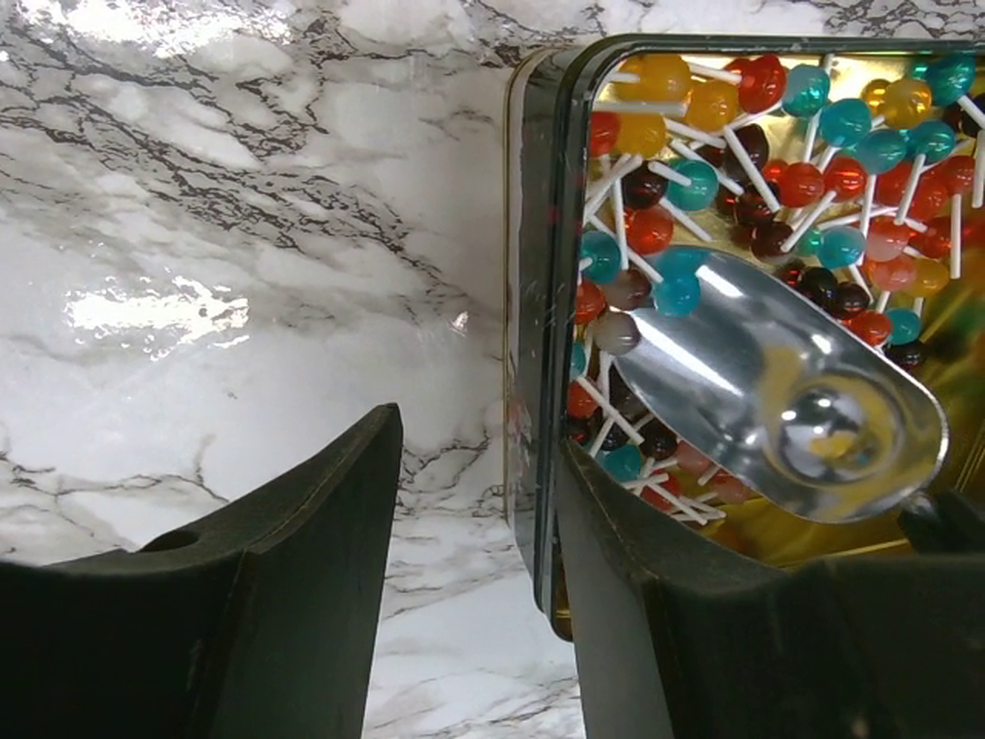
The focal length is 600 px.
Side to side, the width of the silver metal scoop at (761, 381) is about 57 mm.
